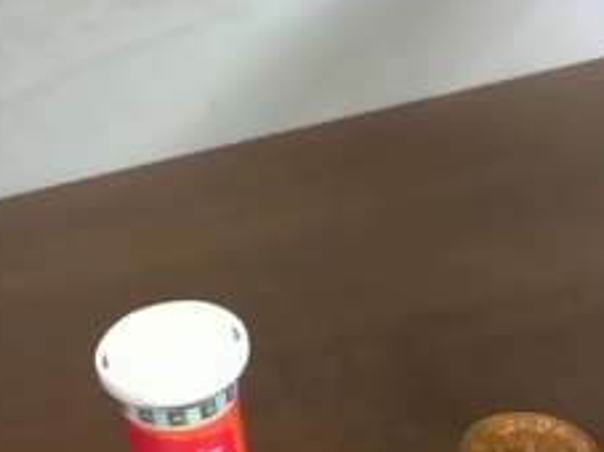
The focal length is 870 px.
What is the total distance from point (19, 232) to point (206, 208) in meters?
0.12

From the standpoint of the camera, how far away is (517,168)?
0.56 meters

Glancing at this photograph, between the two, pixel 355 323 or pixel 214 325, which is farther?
pixel 355 323

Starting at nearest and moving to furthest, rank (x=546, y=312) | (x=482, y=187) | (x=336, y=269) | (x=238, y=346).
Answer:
(x=238, y=346)
(x=546, y=312)
(x=336, y=269)
(x=482, y=187)

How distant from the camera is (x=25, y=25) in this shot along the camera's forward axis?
0.55 metres

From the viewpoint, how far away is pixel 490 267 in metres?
0.47

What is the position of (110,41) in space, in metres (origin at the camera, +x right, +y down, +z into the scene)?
(-0.128, -0.124, 0.575)

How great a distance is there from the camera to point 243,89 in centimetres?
62.1

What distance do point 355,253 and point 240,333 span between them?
305 mm

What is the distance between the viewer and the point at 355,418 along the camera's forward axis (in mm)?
368

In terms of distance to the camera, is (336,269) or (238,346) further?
(336,269)

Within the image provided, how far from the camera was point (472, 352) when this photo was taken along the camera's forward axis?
40.3 centimetres

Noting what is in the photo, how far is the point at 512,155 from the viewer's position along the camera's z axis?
0.57 meters

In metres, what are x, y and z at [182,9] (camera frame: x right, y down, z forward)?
(-0.081, -0.144, 0.582)

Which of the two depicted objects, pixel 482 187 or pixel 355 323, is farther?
pixel 482 187

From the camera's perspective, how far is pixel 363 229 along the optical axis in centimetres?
51.0

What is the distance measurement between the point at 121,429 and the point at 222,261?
14.6cm

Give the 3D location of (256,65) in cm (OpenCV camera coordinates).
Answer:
(-3.4, -11.1, 61.8)

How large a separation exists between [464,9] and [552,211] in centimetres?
20.3

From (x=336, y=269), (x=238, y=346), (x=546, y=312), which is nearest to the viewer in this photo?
(x=238, y=346)

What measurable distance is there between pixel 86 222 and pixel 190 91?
0.12 metres

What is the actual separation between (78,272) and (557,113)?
1.099 feet

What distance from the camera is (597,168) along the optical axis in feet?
1.80
